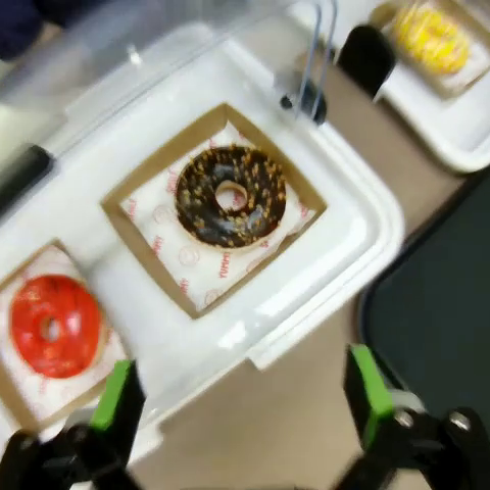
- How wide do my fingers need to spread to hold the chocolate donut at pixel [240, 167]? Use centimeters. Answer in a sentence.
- The real-world width of the chocolate donut at pixel [240, 167] is close to 8.9 cm.
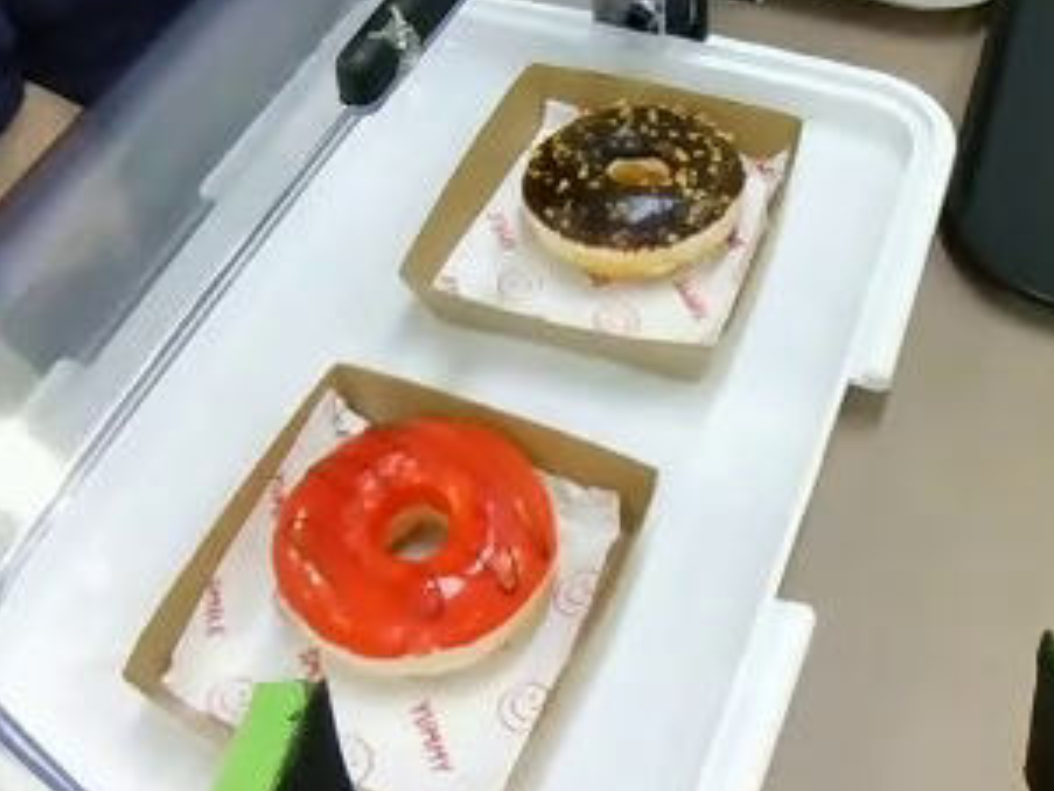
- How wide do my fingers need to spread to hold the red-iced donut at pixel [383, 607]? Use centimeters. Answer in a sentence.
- The real-world width of the red-iced donut at pixel [383, 607] is close to 9.4 cm.
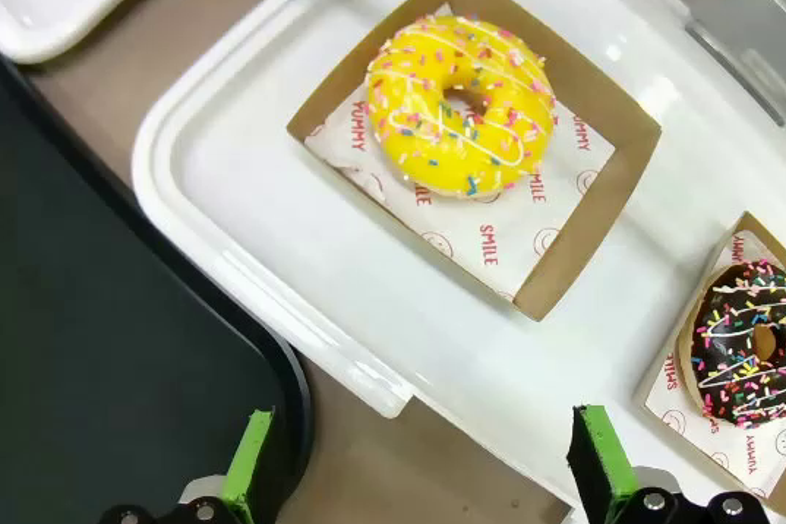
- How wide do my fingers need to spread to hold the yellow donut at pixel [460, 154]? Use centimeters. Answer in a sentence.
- The real-world width of the yellow donut at pixel [460, 154] is close to 8.4 cm.
